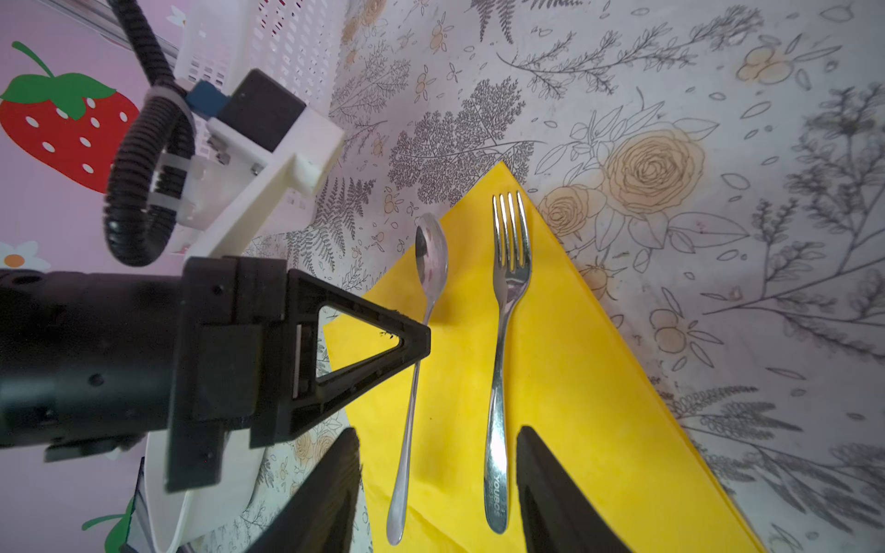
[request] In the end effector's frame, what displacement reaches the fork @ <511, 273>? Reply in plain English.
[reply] 0.044 m to the right, 0.006 m up and 0.094 m forward to reach the fork @ <511, 273>.
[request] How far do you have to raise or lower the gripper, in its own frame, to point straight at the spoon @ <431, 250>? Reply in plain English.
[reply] It's 0.019 m up.
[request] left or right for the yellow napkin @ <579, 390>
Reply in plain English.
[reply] Right, judging by the image.
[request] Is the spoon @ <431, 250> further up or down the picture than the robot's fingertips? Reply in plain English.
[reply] The spoon @ <431, 250> is further up in the picture.
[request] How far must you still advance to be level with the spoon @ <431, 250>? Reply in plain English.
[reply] 0.097 m ahead.
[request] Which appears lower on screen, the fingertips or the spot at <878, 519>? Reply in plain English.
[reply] In the camera image, the spot at <878, 519> appears lower than the fingertips.
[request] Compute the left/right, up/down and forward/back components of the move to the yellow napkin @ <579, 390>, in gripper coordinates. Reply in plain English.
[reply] In the tool frame, the offset from the fingertips to the yellow napkin @ <579, 390> is 0.068 m to the right, 0.025 m down and 0.043 m forward.
